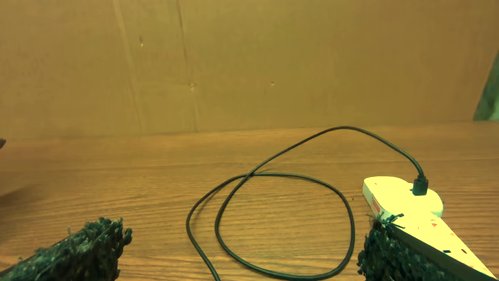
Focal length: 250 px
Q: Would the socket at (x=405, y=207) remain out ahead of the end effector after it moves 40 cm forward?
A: No
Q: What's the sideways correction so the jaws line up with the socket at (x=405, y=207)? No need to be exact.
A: 18 cm right
